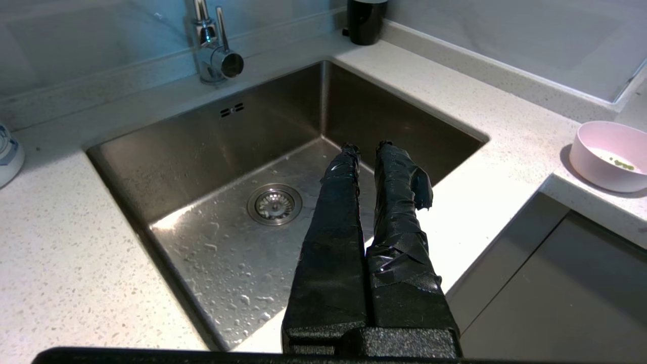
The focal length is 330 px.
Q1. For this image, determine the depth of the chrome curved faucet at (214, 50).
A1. 547 mm

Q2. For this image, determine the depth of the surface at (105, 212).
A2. 396 mm

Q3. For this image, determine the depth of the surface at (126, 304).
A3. 315 mm

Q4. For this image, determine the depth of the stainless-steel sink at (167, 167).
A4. 589 mm

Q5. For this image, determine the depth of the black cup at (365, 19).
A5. 718 mm

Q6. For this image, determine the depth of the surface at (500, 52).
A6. 623 mm

